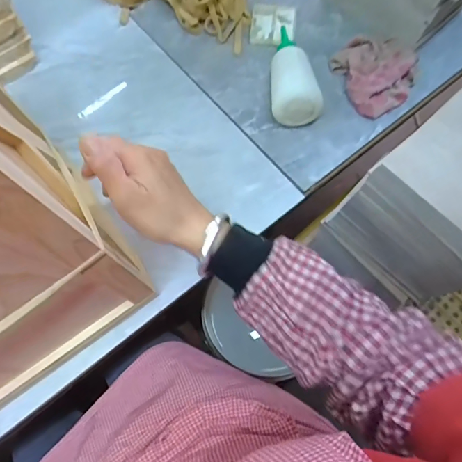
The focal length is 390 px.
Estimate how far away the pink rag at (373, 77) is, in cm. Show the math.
Edge pixels: (357, 36), (400, 105)
Real size ≈ 11.3 cm
Size in pixels = √((400 − 357)² + (105 − 36)²) = 81 px
Depth = focal length × real size / size in pixels = 390 × 11.3 / 81 = 54.4 cm
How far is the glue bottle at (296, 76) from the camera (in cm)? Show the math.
Edge pixels: (284, 25), (287, 126)
Real size ≈ 13.8 cm
Size in pixels = √((287 − 284)² + (126 − 25)²) = 101 px
Depth = focal length × real size / size in pixels = 390 × 13.8 / 101 = 53.3 cm
